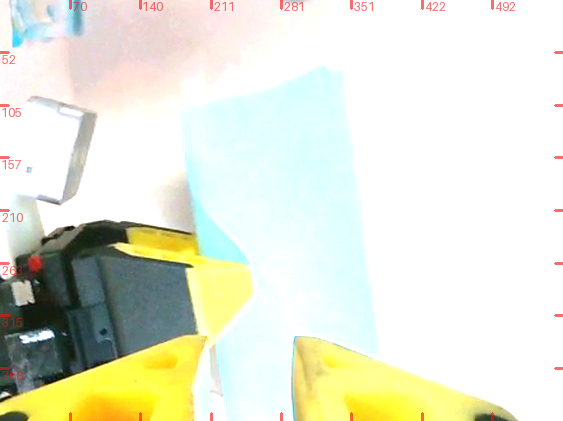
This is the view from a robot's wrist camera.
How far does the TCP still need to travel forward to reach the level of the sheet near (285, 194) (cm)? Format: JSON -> {"estimate_cm": 13.0}
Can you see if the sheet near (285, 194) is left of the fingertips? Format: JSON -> {"estimate": false}
